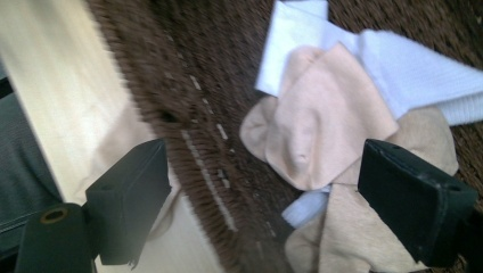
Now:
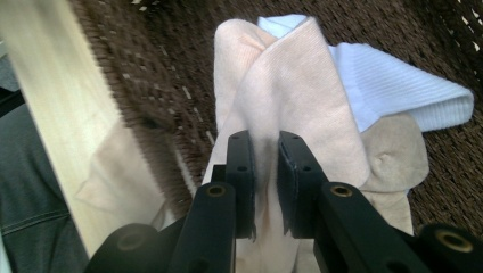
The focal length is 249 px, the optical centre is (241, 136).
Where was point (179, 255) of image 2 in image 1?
on the gripper
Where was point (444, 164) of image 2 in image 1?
[469, 159]
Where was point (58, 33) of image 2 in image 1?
[50, 15]
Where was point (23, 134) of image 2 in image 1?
[11, 127]
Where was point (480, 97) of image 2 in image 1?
out of view
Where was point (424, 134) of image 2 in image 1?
[451, 128]
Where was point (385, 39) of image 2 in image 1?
[410, 27]
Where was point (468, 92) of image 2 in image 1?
out of view
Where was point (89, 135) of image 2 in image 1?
[88, 129]
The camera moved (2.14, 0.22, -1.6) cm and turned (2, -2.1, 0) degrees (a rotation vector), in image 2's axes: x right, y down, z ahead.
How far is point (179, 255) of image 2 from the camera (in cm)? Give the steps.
In image 1: it moves with the camera, so can't triangulate
Depth ~ 4.9 cm
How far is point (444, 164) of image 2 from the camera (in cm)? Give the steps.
In image 1: (469, 159)
Lens distortion: small
With the camera's turn undone = (469, 159) rotated by (-2, 2.1, 0) degrees = (487, 169)
Parallax in x = 487 - 444 = 43 px
Pixels from centre = 487 - 241 = 246 px
Depth = (focal length * move right - pixels from centre * move ahead) / parallax = (249 * 2.14 - 246 * (-1.6)) / 43 = (532.86 - (-393.6)) / 43 = 926.46 / 43 = 21.5 cm
